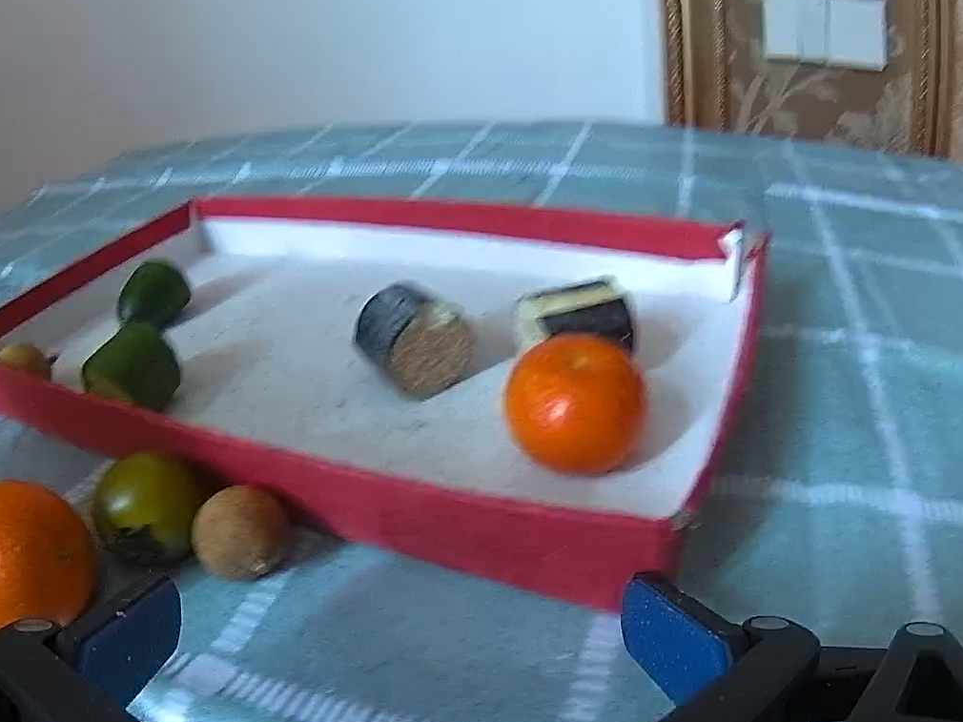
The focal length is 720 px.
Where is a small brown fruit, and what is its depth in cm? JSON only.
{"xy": [242, 534], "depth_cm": 18.5}
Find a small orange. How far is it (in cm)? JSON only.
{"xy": [576, 397], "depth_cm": 19.6}
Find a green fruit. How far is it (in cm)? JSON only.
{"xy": [147, 500], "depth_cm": 19.0}
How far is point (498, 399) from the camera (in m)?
0.253
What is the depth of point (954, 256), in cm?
32.0
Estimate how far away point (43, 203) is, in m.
0.646
